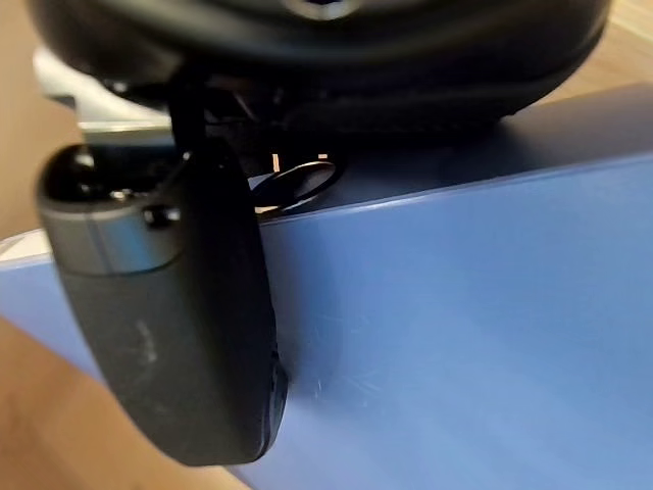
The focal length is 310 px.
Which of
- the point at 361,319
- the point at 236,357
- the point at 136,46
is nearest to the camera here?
the point at 136,46

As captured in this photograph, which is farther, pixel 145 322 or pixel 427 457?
pixel 427 457

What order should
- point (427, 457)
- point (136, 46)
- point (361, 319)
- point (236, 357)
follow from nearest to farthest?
point (136, 46)
point (236, 357)
point (361, 319)
point (427, 457)

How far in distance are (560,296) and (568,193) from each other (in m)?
0.03

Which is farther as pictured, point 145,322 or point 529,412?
point 529,412

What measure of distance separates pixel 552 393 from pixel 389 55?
10.2 centimetres

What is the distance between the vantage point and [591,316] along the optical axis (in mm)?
75

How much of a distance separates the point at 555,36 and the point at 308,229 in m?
0.06

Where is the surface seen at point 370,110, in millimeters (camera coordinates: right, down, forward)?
(7, -26, 58)

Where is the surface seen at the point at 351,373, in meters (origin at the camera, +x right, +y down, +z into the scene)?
(0.007, 0.045, 0.112)

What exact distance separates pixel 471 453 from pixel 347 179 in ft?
0.38

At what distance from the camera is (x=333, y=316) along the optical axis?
9.9cm

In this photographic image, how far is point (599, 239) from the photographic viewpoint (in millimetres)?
75

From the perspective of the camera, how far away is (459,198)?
7.5cm

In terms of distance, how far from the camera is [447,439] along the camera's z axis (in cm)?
11.8

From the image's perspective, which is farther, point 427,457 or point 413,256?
point 427,457

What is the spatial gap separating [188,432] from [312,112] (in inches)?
2.97

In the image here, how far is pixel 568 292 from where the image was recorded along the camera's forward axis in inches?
3.12

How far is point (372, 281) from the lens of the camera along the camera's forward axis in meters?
0.09

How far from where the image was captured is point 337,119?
0.199 ft

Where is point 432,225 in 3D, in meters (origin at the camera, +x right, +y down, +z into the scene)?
(0.024, -0.006, 0.074)

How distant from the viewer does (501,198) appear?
78 mm

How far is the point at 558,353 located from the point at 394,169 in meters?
0.07
